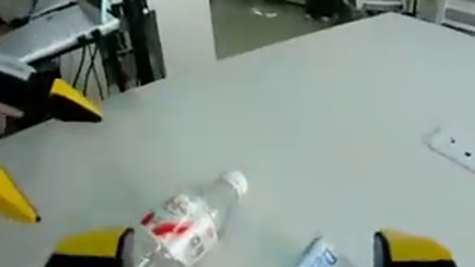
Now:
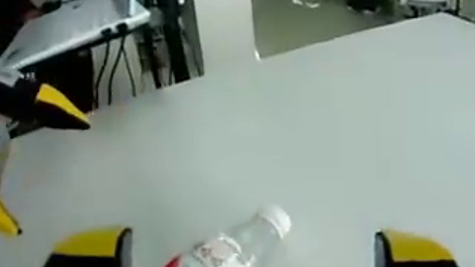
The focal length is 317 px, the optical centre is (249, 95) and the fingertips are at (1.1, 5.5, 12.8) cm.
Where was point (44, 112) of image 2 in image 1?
[57, 105]
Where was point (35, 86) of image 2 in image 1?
[49, 80]
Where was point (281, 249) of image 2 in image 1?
[241, 205]
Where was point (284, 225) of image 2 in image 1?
[242, 185]
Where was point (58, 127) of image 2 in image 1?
[68, 119]
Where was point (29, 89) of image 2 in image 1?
[43, 83]
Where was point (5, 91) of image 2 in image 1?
[19, 84]
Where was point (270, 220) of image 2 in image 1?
[231, 182]
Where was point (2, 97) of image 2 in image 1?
[15, 90]
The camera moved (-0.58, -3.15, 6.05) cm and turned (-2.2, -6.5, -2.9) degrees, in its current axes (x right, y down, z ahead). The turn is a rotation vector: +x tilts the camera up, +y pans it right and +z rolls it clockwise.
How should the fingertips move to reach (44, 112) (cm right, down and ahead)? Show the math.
Same point in image 1: (57, 105)
Lens distortion: too large to triangulate
Depth by eye: about 20.0 cm
Right of the camera: about -15.2 cm
Down from the camera: about 1.3 cm
From the fingertips = (right, down, depth) - fingertips = (-15.2, 1.3, 20.0) - (1.1, 5.5, 12.8) = (-16.3, -4.2, 7.2) cm
Would closing now pinch that exact spot? no
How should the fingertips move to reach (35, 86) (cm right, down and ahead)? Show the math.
Same point in image 1: (49, 80)
Lens distortion: too large to triangulate
Depth by eye: about 20.1 cm
Right of the camera: about -16.2 cm
Down from the camera: about -0.6 cm
From the fingertips = (right, down, depth) - fingertips = (-16.2, -0.6, 20.1) - (1.1, 5.5, 12.8) = (-17.3, -6.1, 7.3) cm
Would closing now pinch that exact spot? no
